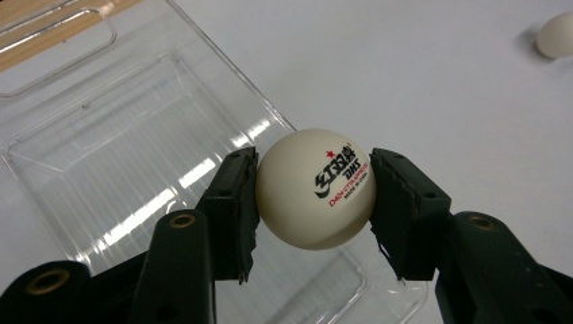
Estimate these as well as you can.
Q1. how wide would u say the white ball at x=315, y=174 is
A1. about 3.6 centimetres

